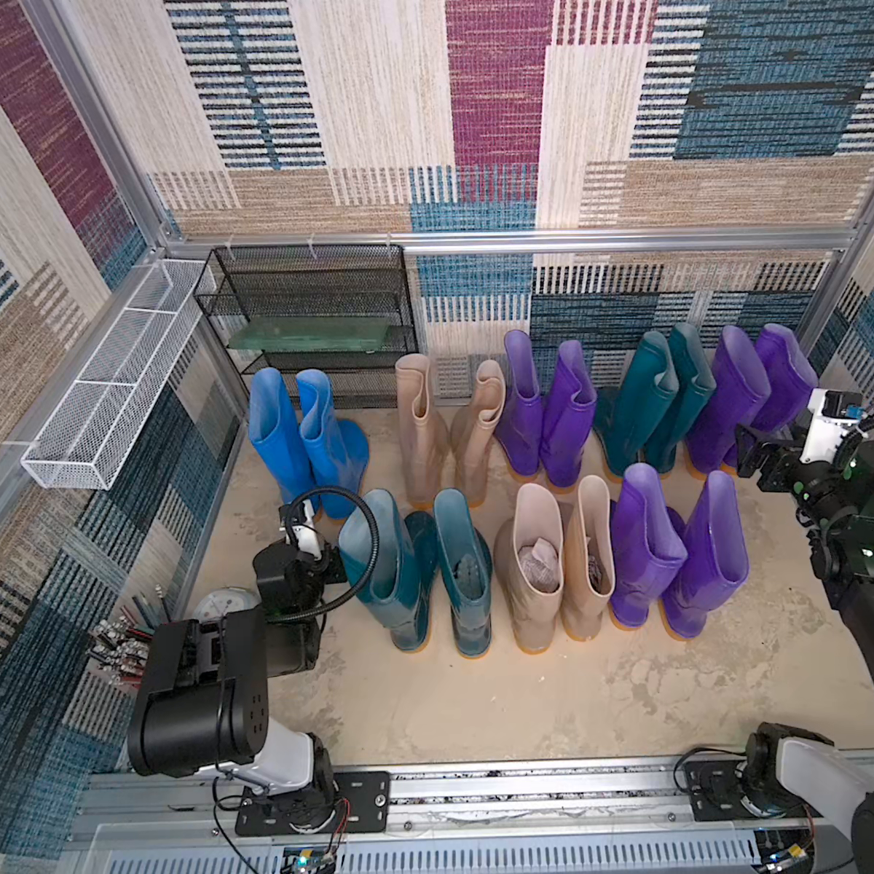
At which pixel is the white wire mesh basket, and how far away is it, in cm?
(84, 442), 71.2 cm
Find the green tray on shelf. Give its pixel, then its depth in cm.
(264, 333), 99.7 cm
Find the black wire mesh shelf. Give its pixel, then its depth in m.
(347, 313), 1.096 m
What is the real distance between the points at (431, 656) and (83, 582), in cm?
50.6
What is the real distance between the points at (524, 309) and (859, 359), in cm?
61.7
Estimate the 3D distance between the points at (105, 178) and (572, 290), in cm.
78.2
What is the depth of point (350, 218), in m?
0.939
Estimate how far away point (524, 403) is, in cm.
87.1
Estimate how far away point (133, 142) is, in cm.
83.6
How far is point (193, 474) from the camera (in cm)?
105.9
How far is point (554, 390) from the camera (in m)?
0.960
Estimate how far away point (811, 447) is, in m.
0.670
